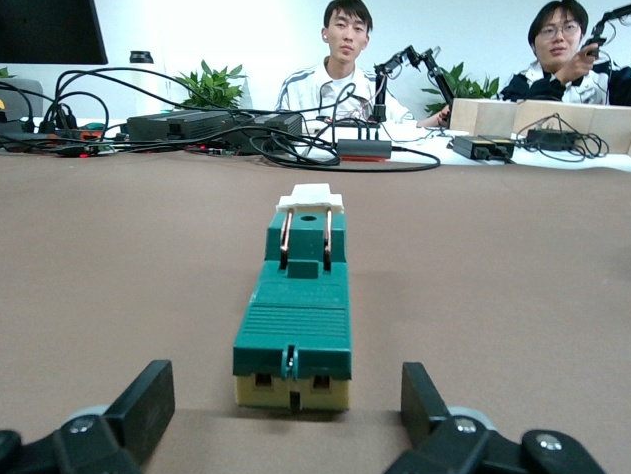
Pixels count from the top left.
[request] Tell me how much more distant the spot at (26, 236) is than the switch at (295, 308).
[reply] Approximately 15.1cm.
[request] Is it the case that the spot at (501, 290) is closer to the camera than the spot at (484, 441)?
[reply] no
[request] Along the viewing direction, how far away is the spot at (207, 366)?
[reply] The depth is 17.0cm.
